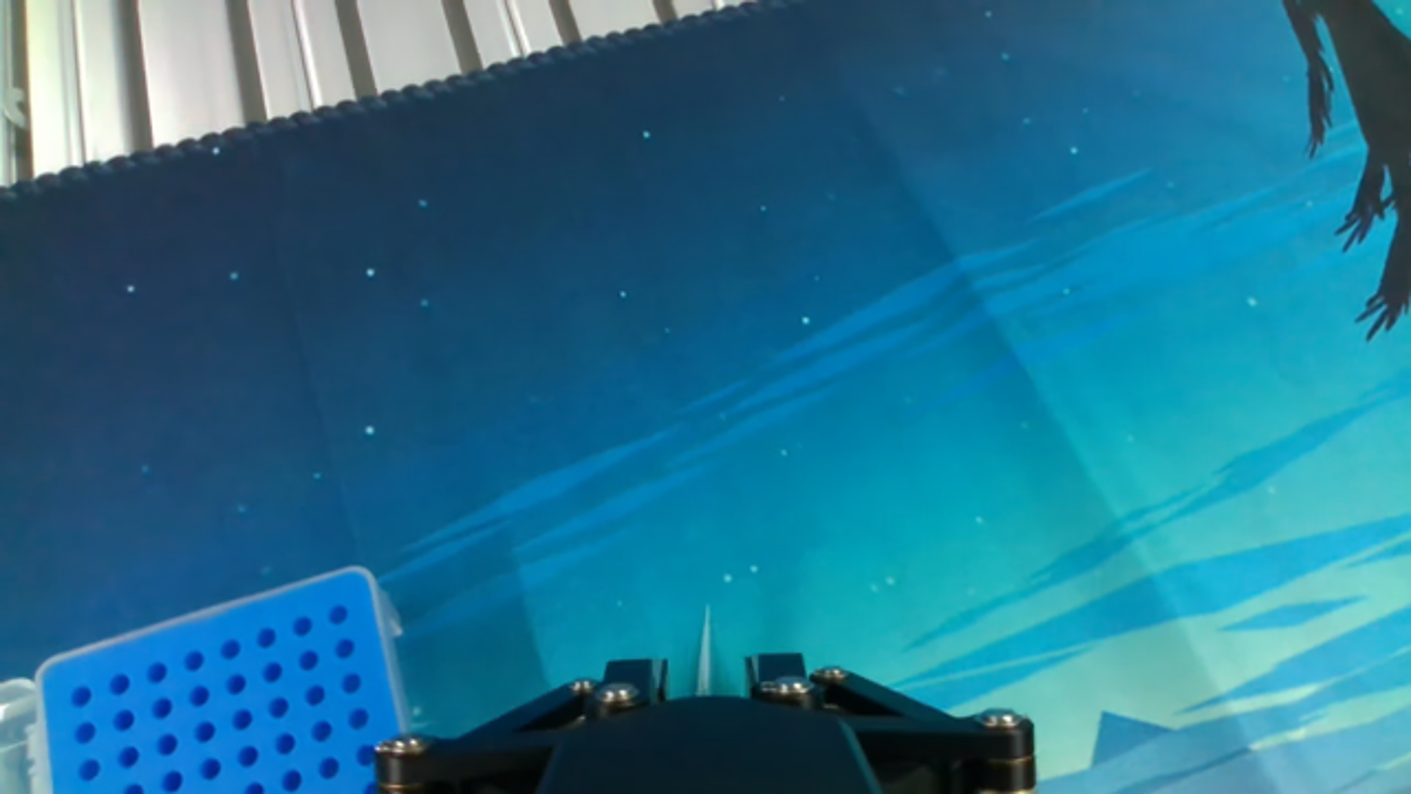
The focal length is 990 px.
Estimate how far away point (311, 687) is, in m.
0.249
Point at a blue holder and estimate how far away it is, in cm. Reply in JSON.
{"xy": [237, 702], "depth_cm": 24.6}
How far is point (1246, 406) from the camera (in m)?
0.337
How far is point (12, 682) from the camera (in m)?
0.259
